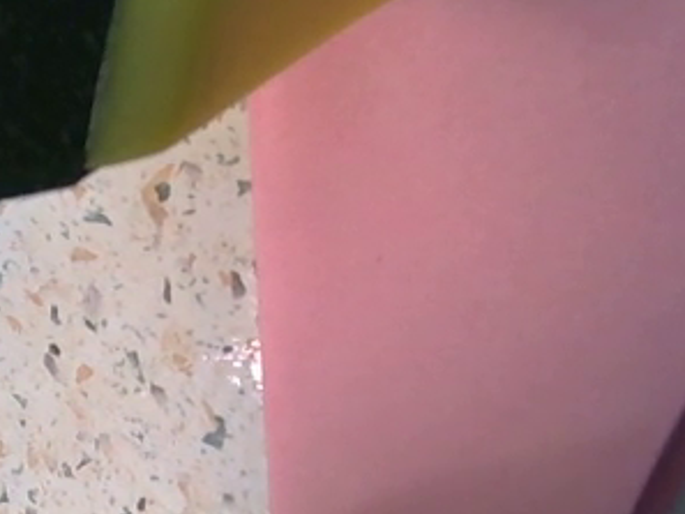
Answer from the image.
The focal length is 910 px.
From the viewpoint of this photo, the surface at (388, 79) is 8 centimeters away.
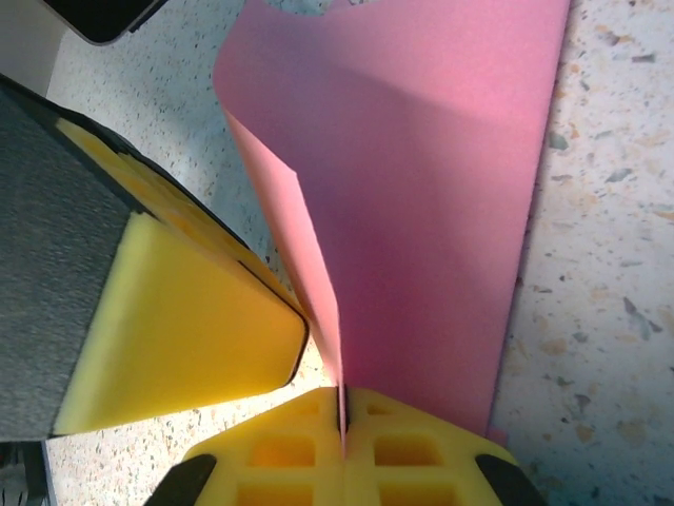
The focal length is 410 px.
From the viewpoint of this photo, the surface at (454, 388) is 8 centimeters away.
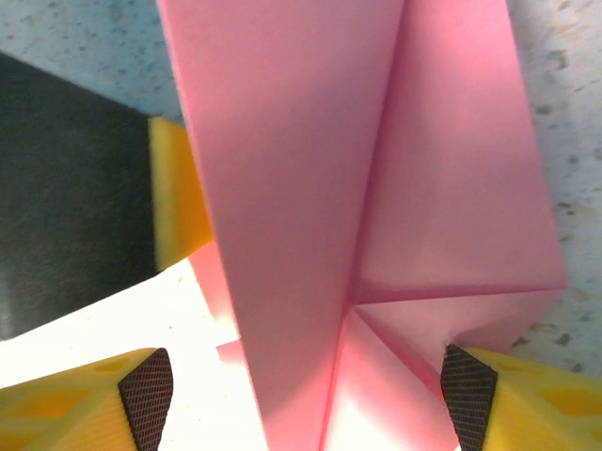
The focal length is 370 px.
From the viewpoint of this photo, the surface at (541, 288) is 9 centimeters away.
